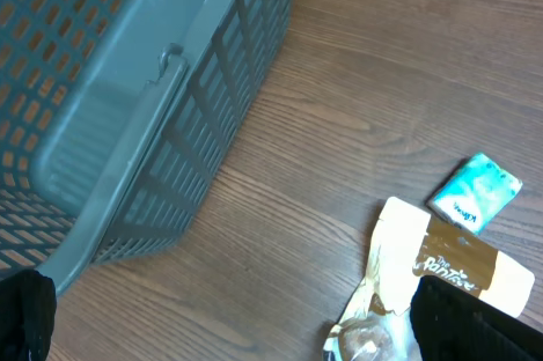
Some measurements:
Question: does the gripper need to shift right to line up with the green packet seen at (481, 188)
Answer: yes

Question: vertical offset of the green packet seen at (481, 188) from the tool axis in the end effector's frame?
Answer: 120 mm down

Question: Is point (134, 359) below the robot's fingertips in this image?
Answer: yes

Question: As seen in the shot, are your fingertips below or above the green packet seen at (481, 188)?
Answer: below

